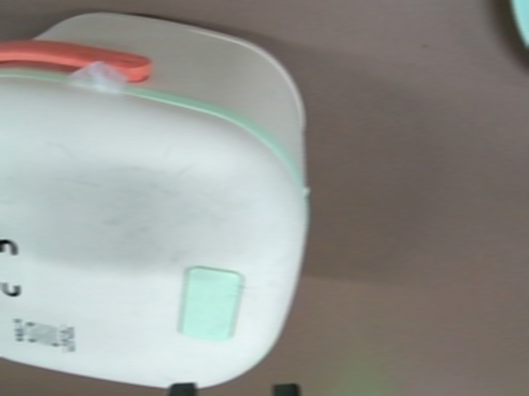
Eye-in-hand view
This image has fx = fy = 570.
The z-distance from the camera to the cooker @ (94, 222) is 24 cm.
